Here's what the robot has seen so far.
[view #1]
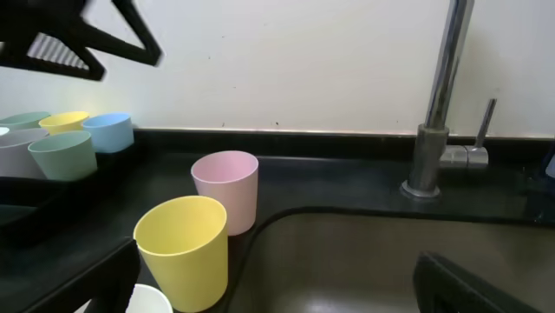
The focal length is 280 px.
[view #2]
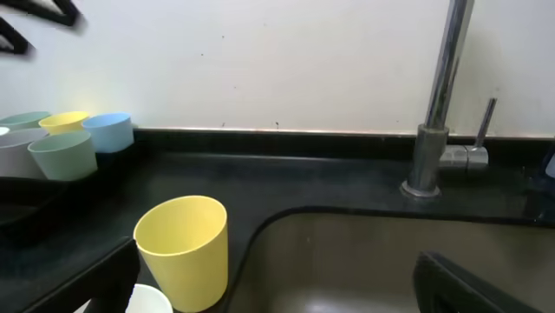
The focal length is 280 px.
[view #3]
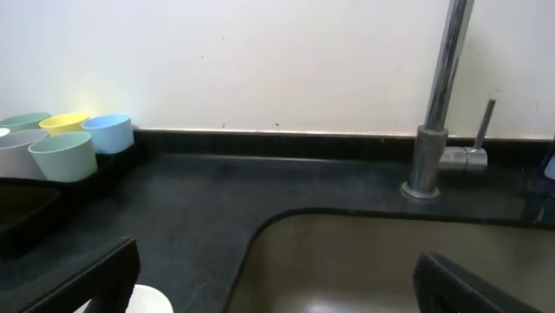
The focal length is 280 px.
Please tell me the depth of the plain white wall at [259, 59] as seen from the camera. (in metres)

0.472 meters

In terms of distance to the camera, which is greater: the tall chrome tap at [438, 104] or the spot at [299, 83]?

The spot at [299, 83]

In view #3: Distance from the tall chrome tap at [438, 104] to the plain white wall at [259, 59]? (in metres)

0.276 meters

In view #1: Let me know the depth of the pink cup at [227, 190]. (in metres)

0.299 meters

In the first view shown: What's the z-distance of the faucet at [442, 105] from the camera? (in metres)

0.356 meters

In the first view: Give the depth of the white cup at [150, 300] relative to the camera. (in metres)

0.251 meters

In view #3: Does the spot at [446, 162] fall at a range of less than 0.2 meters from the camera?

No

